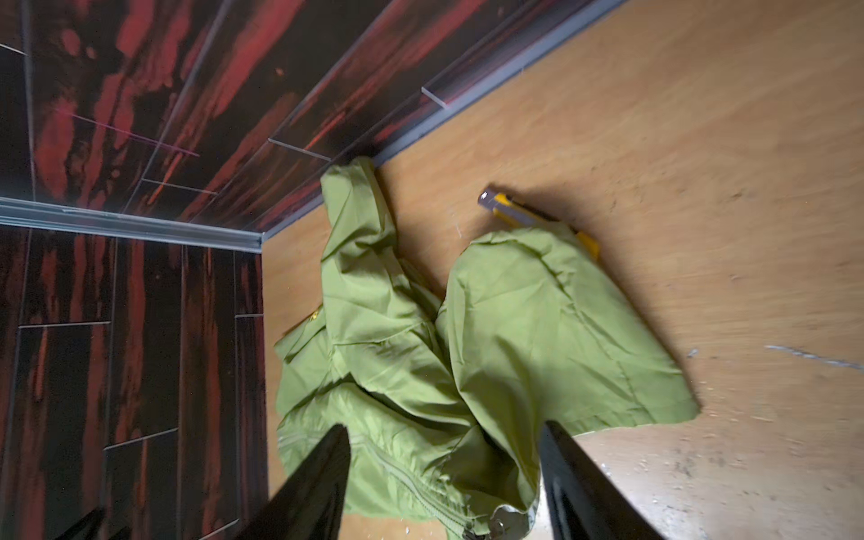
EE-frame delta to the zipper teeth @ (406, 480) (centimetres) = 3.5 to the left, 24.9 down, 13.0 forward
